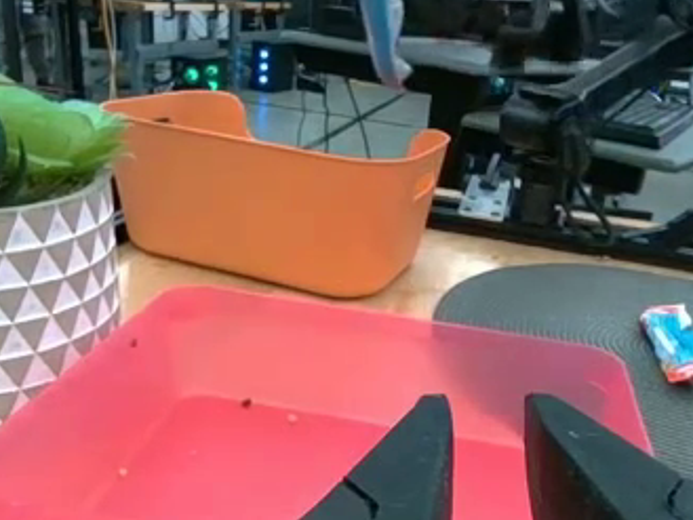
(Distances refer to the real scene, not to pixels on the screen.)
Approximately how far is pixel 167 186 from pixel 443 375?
0.996ft

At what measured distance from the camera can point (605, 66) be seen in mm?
689

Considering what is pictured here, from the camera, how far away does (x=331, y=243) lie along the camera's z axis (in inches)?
21.39

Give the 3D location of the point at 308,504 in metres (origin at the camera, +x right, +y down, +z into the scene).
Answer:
(-0.018, 0.120, 0.332)

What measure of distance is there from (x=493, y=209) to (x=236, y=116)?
11.87 inches

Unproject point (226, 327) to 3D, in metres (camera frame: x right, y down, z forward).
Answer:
(-0.068, 0.039, 0.401)

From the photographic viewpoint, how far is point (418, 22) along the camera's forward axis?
533 millimetres

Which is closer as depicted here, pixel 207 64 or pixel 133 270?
pixel 133 270

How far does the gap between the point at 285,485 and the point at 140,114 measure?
0.411 m

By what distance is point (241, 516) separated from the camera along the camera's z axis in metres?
0.322

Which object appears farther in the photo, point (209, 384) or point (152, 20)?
point (152, 20)

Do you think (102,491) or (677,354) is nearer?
(102,491)

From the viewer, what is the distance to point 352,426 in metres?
0.394

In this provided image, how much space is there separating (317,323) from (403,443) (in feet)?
0.996

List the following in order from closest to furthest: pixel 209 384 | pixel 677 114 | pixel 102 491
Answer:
1. pixel 102 491
2. pixel 209 384
3. pixel 677 114

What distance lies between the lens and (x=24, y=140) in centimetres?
34.0

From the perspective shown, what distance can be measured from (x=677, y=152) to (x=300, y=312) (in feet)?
2.781

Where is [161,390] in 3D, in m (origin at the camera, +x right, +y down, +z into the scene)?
(-0.101, 0.073, 0.387)

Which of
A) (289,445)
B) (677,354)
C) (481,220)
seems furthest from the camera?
(481,220)

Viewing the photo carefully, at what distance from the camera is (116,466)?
1.134 ft

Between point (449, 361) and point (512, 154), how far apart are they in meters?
0.404

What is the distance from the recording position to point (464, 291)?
1.957ft

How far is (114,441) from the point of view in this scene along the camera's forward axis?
1.123 feet
